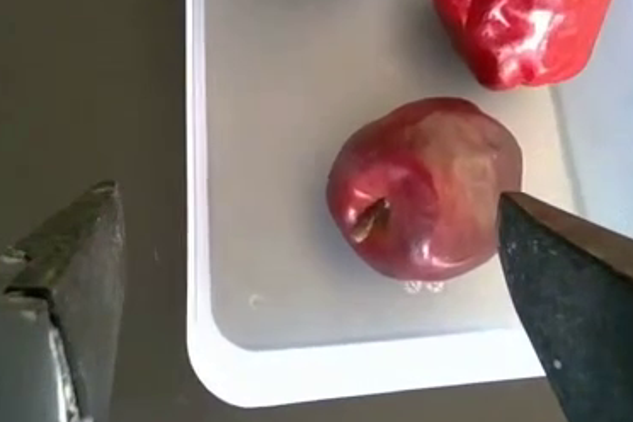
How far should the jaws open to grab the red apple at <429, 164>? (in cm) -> It measures about 7.4 centimetres.
